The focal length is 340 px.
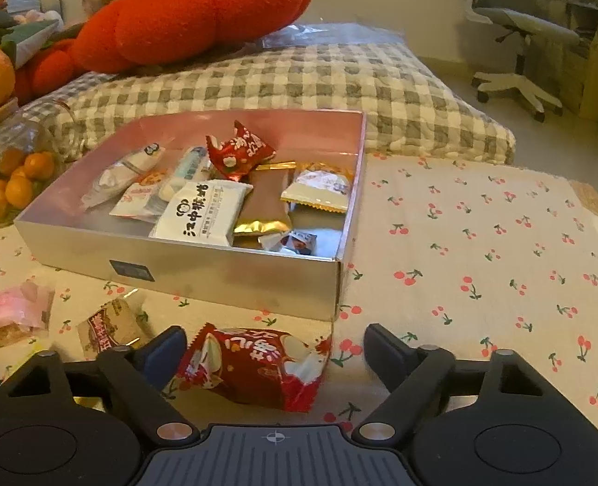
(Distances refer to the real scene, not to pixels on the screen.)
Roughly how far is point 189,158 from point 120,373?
24.3 cm

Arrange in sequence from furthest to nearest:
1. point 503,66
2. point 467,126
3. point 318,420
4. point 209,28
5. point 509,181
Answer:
point 503,66 → point 209,28 → point 467,126 → point 509,181 → point 318,420

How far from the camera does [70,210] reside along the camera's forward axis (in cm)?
26.3

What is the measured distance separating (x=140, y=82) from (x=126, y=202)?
0.676 ft

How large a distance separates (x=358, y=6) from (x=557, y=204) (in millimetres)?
2018

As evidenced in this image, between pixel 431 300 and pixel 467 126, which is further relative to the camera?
pixel 467 126

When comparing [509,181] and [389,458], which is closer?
[389,458]

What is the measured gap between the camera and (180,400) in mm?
149

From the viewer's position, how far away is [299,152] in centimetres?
32.7

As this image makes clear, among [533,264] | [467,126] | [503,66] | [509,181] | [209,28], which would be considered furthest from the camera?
[503,66]

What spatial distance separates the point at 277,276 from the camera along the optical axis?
0.551 ft

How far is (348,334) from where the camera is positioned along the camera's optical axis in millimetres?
178

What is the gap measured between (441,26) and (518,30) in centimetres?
58.6

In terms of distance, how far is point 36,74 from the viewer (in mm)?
507

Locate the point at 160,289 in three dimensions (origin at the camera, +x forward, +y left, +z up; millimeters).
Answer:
(202, 86, -29)

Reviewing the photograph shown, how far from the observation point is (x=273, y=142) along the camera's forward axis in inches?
13.03

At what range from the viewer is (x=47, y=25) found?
0.47 metres

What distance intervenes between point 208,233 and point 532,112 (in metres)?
1.82

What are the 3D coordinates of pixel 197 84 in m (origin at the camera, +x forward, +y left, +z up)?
(0.357, 0.115, 0.184)

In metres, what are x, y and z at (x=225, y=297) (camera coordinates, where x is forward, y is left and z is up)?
(0.190, 0.041, -0.031)

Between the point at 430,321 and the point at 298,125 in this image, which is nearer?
the point at 430,321

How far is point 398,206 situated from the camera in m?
0.26

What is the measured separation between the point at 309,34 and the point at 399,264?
18.57 inches
